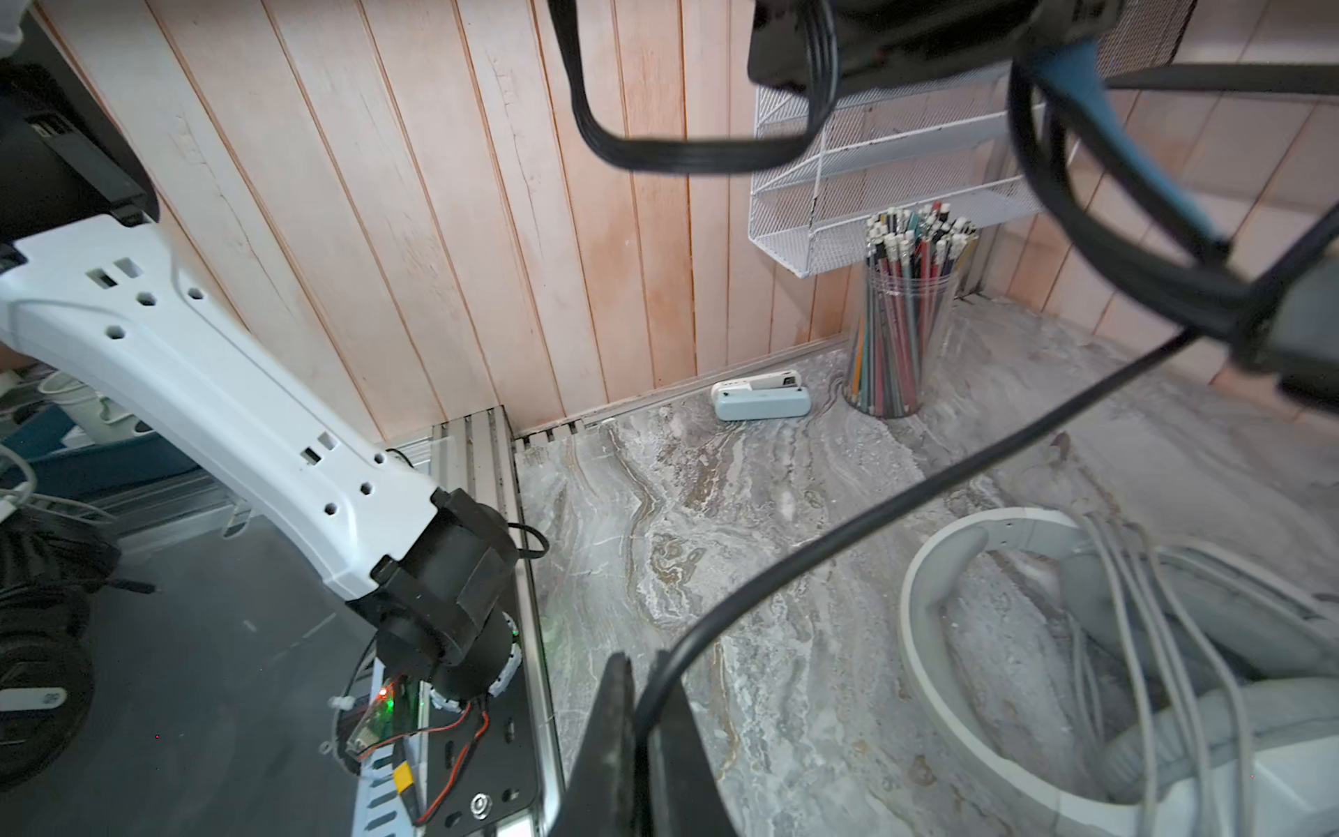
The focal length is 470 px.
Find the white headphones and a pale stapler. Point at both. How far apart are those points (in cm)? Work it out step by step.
White headphones: pixel (922, 653), depth ≈ 28.7 cm
Pale stapler: pixel (760, 393), depth ≈ 52.1 cm
Gap in the image plane ≈ 16.2 cm
Depth gap = 52.1 − 28.7 = 23.4 cm
Distance = √(gap in the image plane² + depth gap²) = √(16.2² + 23.4²) = 28.5 cm
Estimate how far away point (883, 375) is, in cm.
48.6
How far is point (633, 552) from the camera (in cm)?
42.0
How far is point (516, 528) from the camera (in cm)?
45.0
